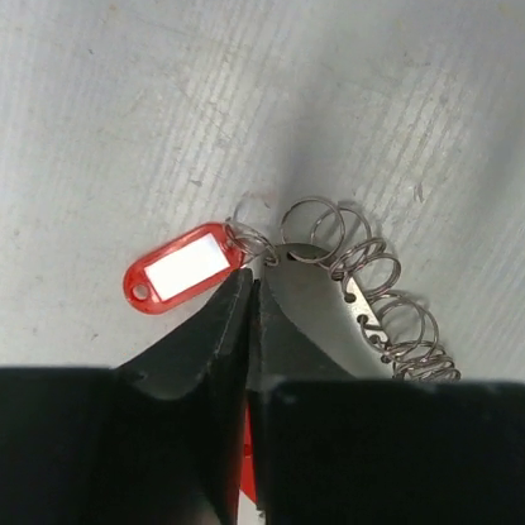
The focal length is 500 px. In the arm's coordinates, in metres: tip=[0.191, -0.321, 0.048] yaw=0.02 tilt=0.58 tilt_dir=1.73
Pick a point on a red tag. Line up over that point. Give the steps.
Red tag: pixel (190, 265)
Going straight down, the gripper lands at: (263, 246)
Gap right in the image ~ -0.027 m
Gap up in the image ~ -0.008 m
Image right, in the arm's axes = (cos(yaw), sin(yaw)) = (cos(0.02), sin(0.02)) = (1.000, 0.020)
Image up, in the arm's axes = (-sin(yaw), cos(yaw)) = (-0.020, 1.000)
Move = gap right * image right + gap up * image up = -0.027 * (1.000, 0.020) + (-0.008) * (-0.020, 1.000) = (-0.027, -0.009) m
Goal = tip + move = (0.191, -0.321) + (-0.027, -0.009) = (0.164, -0.330) m
Length of the move = sqrt((-0.027)**2 + (-0.009)**2) = 0.028 m
Lined up to begin with (within 0.02 m)? 0.028 >= 0.02, so no
